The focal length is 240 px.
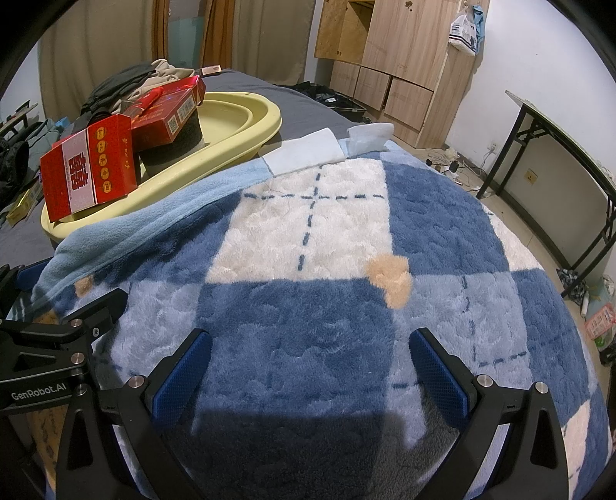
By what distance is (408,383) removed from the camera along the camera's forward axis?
0.09m

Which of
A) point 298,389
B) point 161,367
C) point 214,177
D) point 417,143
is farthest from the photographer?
point 417,143

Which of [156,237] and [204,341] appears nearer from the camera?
[204,341]

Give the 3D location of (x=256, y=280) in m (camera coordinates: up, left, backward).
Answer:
(-0.008, 0.026, -0.122)

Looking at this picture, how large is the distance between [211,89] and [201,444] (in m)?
0.55

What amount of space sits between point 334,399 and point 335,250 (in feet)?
0.26

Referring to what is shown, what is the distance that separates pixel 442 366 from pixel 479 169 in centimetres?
194.2

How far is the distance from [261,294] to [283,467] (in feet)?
0.27

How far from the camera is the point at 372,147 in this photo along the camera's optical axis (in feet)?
0.70

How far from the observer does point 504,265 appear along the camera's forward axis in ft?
0.44

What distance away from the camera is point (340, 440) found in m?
0.08

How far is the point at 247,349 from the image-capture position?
10.0 cm

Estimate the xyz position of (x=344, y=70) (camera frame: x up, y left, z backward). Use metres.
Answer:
(1.646, -0.309, -1.526)

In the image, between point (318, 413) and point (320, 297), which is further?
point (320, 297)

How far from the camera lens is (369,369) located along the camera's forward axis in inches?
3.74

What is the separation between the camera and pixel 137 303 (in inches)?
4.29

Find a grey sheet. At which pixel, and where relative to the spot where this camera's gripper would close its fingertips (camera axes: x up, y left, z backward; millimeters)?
(246, 83), offset (439, 136, -279)

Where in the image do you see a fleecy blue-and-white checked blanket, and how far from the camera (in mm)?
(347,269), 127 mm

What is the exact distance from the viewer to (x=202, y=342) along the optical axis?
0.09 meters

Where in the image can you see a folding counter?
(570,154)
